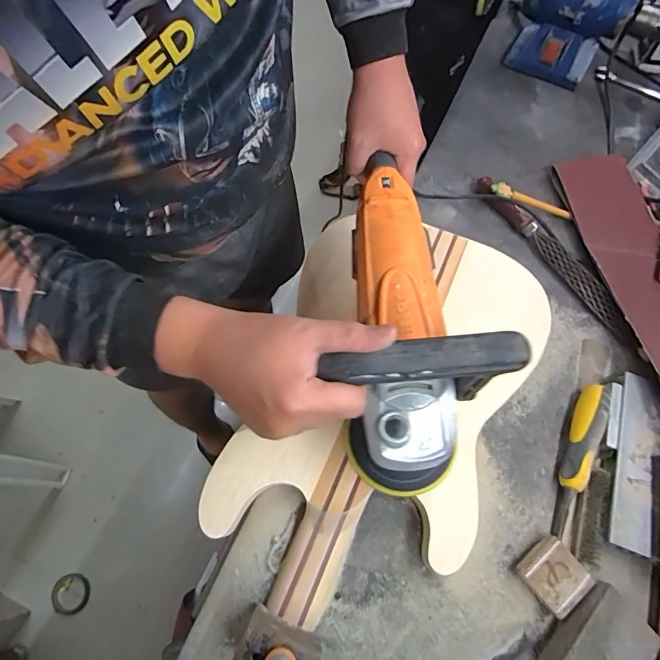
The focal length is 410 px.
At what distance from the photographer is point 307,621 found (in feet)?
1.35

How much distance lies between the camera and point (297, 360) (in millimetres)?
295

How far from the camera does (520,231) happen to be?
61.5 centimetres

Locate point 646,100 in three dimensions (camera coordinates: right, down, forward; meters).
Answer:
(0.568, -0.411, 0.741)

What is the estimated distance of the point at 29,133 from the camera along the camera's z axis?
0.668 ft

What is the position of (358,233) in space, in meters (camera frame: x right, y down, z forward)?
(0.029, -0.100, 0.427)

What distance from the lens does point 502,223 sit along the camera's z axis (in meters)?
0.63

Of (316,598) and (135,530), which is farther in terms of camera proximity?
(135,530)

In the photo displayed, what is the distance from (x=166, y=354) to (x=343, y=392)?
13.7cm

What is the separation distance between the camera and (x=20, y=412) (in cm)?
123.9

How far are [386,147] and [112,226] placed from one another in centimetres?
28.7

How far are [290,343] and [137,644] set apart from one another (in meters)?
1.12

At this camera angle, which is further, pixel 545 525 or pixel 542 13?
pixel 542 13

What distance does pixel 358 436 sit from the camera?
1.481ft

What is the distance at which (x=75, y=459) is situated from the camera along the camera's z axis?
123.0cm

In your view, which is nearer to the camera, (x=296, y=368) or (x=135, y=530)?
(x=296, y=368)

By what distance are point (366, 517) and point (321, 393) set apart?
9.76 inches

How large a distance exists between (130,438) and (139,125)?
1.18 meters

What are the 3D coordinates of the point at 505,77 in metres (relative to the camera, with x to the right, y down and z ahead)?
(0.330, -0.474, 0.776)

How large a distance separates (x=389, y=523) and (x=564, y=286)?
40.2 cm

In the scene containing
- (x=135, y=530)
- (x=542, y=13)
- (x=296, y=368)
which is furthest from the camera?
(x=135, y=530)

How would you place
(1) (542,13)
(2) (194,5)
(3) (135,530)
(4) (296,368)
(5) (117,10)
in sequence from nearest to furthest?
(5) (117,10), (2) (194,5), (4) (296,368), (1) (542,13), (3) (135,530)

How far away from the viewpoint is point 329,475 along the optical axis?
1.456 ft
